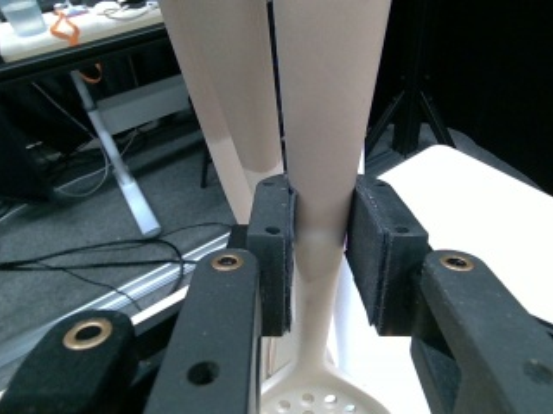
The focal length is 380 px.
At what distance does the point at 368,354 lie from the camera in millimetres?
366

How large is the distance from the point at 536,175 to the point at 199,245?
125.0cm

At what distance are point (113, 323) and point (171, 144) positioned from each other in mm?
1953

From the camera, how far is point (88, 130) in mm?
1722

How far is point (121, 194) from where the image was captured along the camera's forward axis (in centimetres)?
166.1

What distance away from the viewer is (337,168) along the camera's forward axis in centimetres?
9.1

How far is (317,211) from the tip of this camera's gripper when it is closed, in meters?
0.01

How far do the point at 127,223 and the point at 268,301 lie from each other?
1.55m

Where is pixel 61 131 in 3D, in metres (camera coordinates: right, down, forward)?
(-1.001, -0.350, 1.781)

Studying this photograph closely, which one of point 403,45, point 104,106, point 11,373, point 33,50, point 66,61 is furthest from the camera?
point 104,106

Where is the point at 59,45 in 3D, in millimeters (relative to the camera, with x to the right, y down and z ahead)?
(-522, -390, 920)

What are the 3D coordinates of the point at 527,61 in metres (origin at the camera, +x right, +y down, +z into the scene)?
(0.808, -0.470, 1.156)

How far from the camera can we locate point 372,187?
101 mm

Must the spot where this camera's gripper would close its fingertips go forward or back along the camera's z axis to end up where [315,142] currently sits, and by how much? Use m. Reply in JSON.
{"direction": "back", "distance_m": 0.025}

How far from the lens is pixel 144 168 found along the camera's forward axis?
1783 millimetres

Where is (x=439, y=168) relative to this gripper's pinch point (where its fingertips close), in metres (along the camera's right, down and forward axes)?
(0.245, -0.068, 0.472)

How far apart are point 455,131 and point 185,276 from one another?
130.1 centimetres

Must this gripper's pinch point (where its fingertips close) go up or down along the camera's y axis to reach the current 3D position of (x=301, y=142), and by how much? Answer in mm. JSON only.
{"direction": "up", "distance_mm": 22}

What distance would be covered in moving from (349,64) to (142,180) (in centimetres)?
175.7

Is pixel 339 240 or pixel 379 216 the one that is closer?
pixel 379 216

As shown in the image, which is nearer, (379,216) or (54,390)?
(54,390)

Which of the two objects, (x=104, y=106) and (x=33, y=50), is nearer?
(x=33, y=50)

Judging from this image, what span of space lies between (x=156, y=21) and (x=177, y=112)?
3.582 feet

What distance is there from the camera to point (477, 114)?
1.43m

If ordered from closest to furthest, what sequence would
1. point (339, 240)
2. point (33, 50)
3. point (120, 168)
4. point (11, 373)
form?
point (339, 240)
point (33, 50)
point (11, 373)
point (120, 168)

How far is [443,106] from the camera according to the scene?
156.7cm

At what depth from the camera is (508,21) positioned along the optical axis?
45.40 inches
